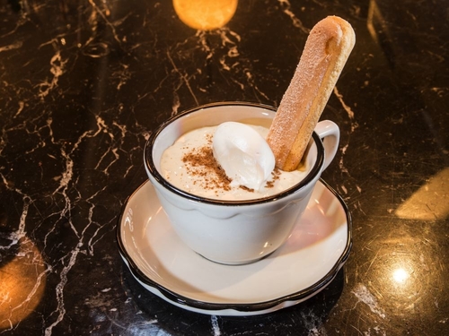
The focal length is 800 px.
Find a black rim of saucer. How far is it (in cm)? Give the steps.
Position in the image: (238, 305)
Opposite edges: (136, 277), (342, 266)
Size in the image = sqrt((342 - 136)^2 + (277 - 266)^2) = 206 px
Actual size ≈ 11.3 cm
Depth = focal length * actual size / size in the image = 800 * 11.3 / 206 = 43.9 cm
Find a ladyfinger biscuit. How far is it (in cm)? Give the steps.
Position in the image: (310, 90)
Opposite edges: (277, 167), (340, 18)
Size in the image = sqrt((340 - 277)^2 + (167 - 18)^2) = 162 px
Actual size ≈ 9.4 cm
Depth = focal length * actual size / size in the image = 800 * 9.4 / 162 = 46.4 cm
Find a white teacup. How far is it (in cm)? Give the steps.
Position in the image: (235, 217)
Opposite edges: (154, 188), (311, 192)
Size in the image = sqrt((311 - 154)^2 + (192 - 188)^2) = 157 px
Actual size ≈ 8.8 cm
Depth = focal length * actual size / size in the image = 800 * 8.8 / 157 = 44.8 cm
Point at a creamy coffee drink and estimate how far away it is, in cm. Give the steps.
Position in the image: (211, 175)
Opposite edges: (161, 159), (299, 180)
Size in the image = sqrt((299 - 161)^2 + (180 - 159)^2) = 140 px
Actual size ≈ 8.2 cm
Depth = focal length * actual size / size in the image = 800 * 8.2 / 140 = 46.9 cm
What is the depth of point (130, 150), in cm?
58.9
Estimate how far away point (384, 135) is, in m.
0.605
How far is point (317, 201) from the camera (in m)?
0.518
